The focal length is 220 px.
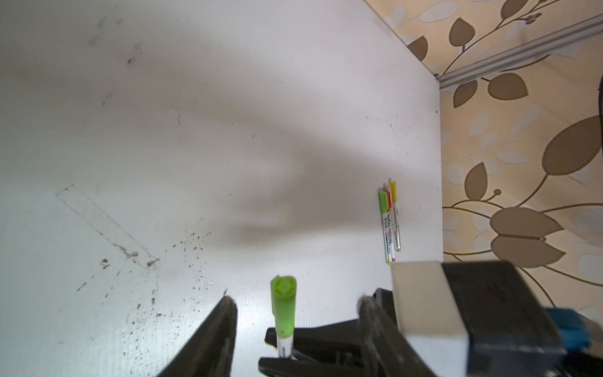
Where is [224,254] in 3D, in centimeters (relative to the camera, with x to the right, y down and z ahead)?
(-8.3, 6.6, 23.1)

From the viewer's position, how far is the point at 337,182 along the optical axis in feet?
1.165

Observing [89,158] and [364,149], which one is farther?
[364,149]

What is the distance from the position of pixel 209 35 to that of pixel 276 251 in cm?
24.4

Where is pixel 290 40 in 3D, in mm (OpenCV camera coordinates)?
(-16, -196, 303)

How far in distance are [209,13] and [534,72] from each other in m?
0.818

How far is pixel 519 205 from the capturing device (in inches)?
23.23

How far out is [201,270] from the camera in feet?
0.708

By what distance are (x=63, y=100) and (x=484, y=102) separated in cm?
90.7

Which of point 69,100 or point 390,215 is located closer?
point 69,100

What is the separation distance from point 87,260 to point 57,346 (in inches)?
2.20

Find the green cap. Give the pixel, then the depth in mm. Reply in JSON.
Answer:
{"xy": [284, 305], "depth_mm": 100}

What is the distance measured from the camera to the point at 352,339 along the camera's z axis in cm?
14.6

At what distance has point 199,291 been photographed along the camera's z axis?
8.43 inches

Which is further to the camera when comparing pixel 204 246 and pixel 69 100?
pixel 204 246

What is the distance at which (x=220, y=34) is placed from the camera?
0.237 m

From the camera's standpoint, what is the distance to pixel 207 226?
0.725 ft

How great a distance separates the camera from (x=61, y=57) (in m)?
0.157
